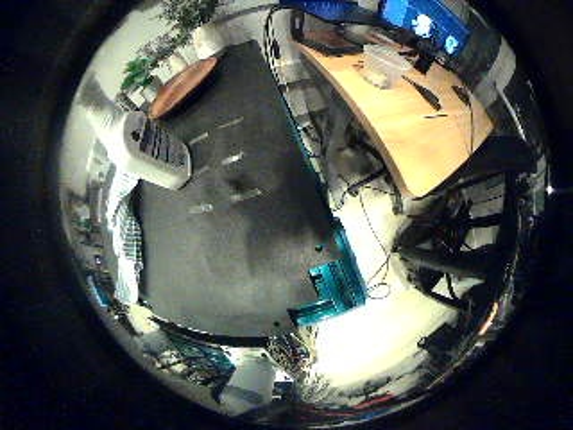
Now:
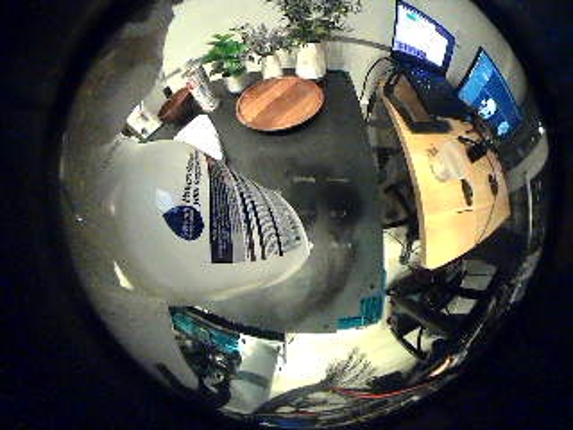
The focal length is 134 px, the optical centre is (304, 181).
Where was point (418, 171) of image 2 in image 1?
[346, 84]
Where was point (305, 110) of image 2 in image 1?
[198, 79]
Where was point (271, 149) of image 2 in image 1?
[174, 129]
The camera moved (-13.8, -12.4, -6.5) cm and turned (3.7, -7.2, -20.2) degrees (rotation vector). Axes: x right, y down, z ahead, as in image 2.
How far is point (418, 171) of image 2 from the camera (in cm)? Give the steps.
Match in image 1: (346, 84)
Lens distortion: too large to triangulate
Depth: about 32.0 cm
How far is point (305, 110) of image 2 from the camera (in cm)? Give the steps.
Match in image 1: (198, 79)
Lens distortion: too large to triangulate
Depth: about 33.5 cm
